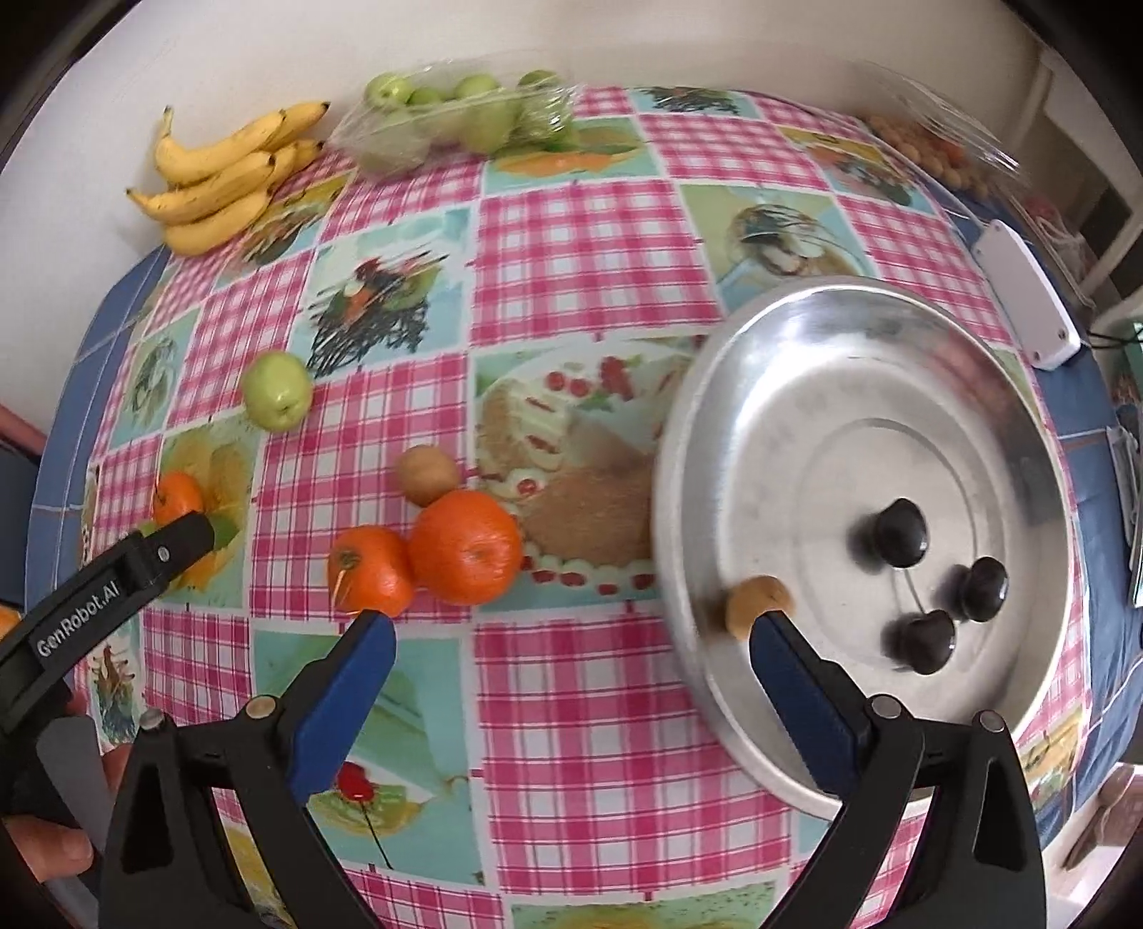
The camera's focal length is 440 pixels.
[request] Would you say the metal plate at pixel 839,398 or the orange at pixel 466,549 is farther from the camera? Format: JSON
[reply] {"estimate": "metal plate"}
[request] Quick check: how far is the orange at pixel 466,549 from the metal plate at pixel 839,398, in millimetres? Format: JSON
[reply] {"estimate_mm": 175}
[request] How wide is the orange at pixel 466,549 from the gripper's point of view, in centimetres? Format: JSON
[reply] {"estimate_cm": 3.9}
